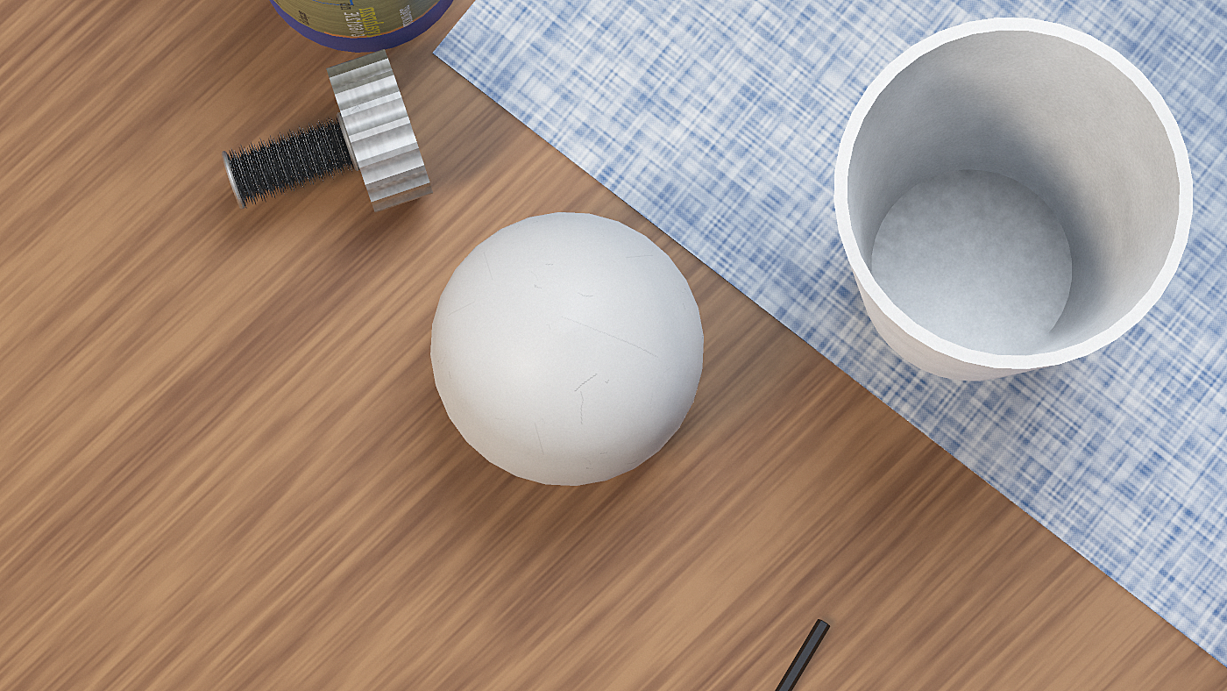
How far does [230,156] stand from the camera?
0.836 metres

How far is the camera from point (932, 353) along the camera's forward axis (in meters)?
0.771

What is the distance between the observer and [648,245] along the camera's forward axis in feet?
2.654

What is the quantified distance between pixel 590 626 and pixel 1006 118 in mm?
163

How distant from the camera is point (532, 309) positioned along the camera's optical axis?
0.787 m

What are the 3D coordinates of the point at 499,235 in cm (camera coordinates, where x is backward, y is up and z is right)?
(-80.9, 2.7, -2.8)

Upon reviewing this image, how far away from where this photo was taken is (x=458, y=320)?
31.43 inches

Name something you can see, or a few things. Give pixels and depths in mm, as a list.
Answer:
- bolt [354,141]: 823 mm

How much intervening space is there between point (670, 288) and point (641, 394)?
2.8 centimetres

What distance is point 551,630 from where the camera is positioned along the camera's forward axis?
841mm

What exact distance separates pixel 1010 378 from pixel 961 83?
91 mm

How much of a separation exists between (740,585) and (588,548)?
0.129 ft

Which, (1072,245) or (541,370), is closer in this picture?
(541,370)

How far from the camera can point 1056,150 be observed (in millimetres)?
823

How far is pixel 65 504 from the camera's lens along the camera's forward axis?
2.776ft

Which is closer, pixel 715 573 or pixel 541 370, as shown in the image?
pixel 541 370

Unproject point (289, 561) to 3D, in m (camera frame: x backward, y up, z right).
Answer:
(-0.844, -0.054, -0.081)
